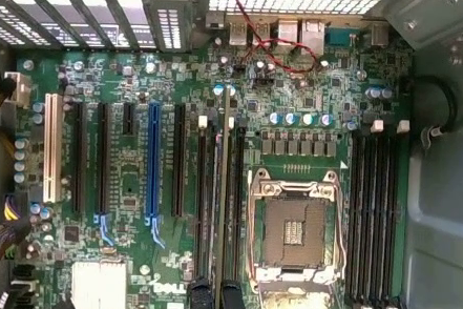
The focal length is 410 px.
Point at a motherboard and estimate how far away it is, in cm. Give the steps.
Pixel: (171, 169)
Endpoints: (16, 198), (405, 187)
Apparent size = √((405 − 16)² + (198 − 187)²) = 389 px
True size ≈ 31.3 cm
Distance from the camera = focal length × true size ÷ apparent size = 410 × 31.3 ÷ 389 = 33.0 cm
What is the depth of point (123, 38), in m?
0.30
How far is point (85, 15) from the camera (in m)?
0.26
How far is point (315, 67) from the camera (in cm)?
33.1
